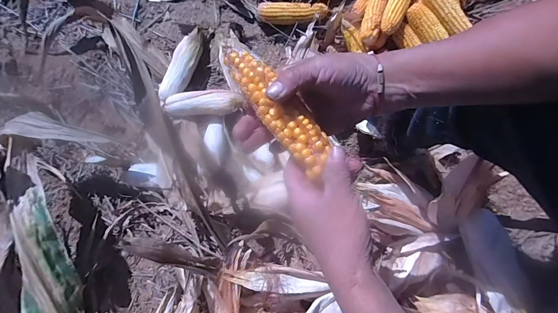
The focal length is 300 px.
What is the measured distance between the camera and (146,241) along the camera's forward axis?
1.441ft

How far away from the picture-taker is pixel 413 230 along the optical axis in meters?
0.64

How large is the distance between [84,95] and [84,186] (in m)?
0.25

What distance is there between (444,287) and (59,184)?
0.90 m

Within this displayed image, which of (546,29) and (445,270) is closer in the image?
(546,29)

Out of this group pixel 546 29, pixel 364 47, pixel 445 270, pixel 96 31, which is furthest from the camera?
pixel 96 31

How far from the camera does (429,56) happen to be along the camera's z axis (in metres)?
0.27

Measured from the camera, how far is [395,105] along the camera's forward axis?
0.29 m

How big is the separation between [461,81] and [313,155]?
14.7 cm

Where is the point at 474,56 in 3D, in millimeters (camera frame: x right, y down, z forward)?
(169, -87, 258)

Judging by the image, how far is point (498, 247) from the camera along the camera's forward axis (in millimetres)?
583

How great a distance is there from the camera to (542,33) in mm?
245

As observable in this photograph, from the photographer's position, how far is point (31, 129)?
1.965 ft

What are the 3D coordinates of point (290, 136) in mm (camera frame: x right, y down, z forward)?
(11, -18, 273)

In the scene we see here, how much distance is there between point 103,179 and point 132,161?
0.08 meters

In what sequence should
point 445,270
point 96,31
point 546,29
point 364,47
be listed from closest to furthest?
point 546,29 < point 445,270 < point 364,47 < point 96,31

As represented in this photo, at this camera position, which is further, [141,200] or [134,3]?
[134,3]

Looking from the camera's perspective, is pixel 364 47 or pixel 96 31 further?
pixel 96 31

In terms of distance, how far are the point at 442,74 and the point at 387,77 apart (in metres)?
0.05

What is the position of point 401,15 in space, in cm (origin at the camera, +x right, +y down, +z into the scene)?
(28.3, -32.4, 68.5)

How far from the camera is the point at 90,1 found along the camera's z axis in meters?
0.77

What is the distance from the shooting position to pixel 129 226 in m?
0.67

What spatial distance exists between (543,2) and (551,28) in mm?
31
